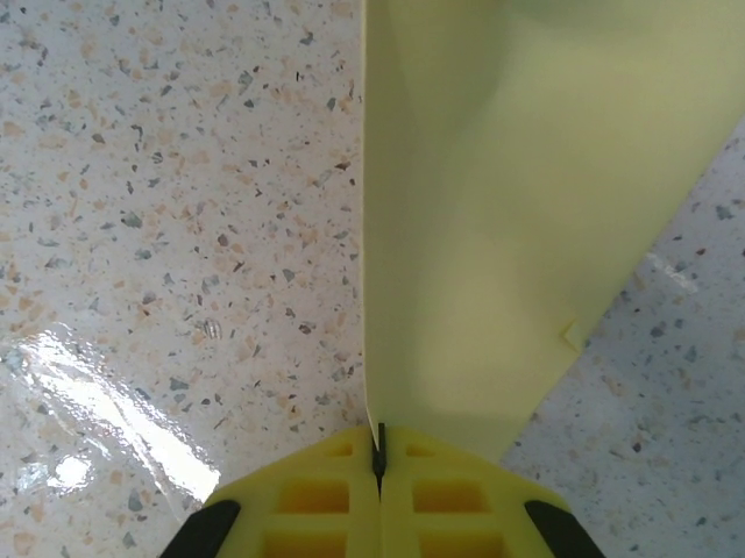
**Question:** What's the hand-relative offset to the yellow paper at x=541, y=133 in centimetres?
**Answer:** 3.8 centimeters to the right, 5.7 centimeters up, 4.5 centimeters forward.

